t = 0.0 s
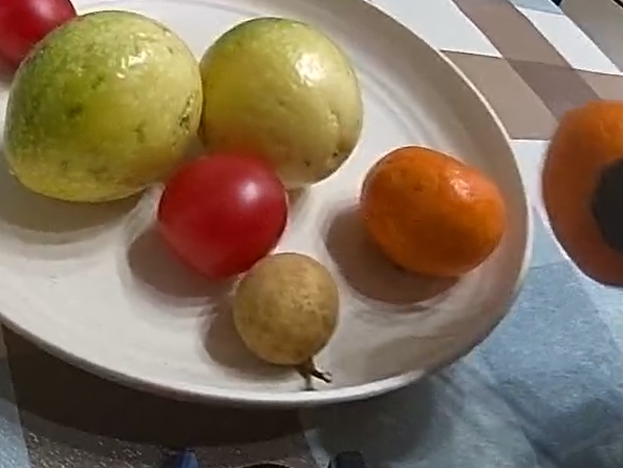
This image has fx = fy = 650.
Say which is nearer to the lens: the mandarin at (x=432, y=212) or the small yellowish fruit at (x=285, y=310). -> small yellowish fruit
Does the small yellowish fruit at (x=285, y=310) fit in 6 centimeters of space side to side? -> Yep
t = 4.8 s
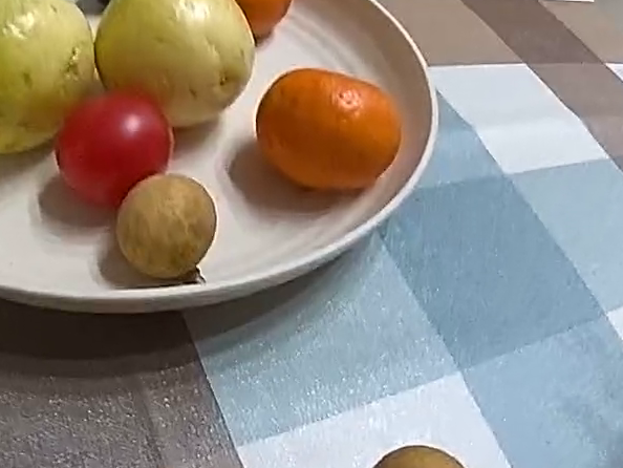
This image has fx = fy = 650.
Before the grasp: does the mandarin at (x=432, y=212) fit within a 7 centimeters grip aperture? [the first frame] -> Yep
